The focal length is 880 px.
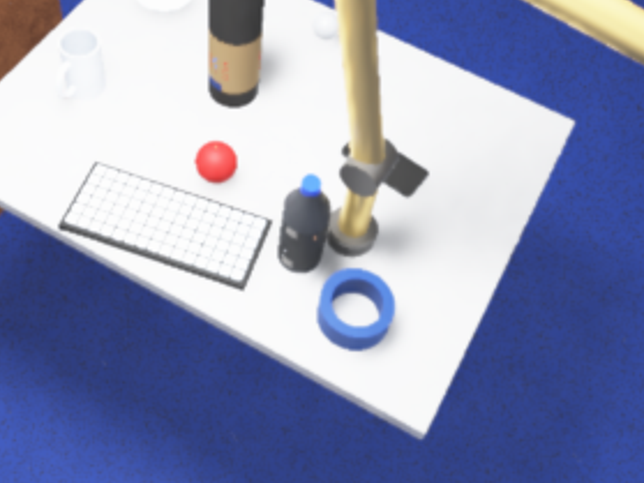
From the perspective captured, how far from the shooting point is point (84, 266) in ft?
7.373

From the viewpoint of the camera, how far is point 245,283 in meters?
1.311

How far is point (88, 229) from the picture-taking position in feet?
4.350

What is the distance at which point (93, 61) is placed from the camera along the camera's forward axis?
4.587 feet

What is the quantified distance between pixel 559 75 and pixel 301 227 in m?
1.798

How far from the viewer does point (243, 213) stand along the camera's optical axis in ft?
4.497

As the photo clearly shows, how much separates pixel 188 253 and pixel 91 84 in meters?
0.349

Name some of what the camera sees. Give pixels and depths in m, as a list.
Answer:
- keyboard (167, 225): 1.342 m
- bottle (234, 31): 1.331 m

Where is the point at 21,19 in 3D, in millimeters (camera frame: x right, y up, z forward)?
(-680, 502, 1964)

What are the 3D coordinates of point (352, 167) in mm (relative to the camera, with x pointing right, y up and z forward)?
(40, 101, 1189)

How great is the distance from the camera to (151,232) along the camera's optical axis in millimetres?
1332

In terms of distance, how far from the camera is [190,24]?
1579mm

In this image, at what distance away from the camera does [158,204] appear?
1358 mm
